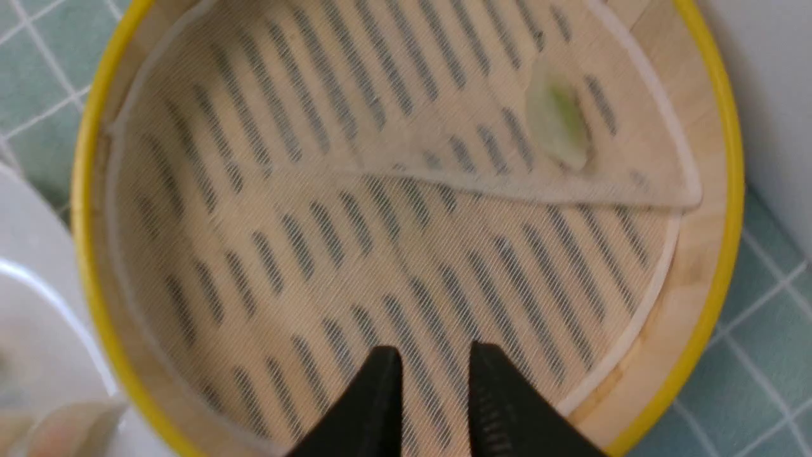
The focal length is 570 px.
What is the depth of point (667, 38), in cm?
24.7
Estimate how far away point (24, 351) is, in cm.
26.1
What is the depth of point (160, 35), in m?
0.23
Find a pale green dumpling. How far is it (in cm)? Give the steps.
Pixel: (556, 125)
Opposite edges: (537, 59), (569, 168)
Size in the image = √((569 - 537)² + (168 - 59)²) = 114 px
True size ≈ 5.4 cm
Distance from the camera = focal length · true size / size in the image = 570 · 5.4 / 114 = 27.0 cm
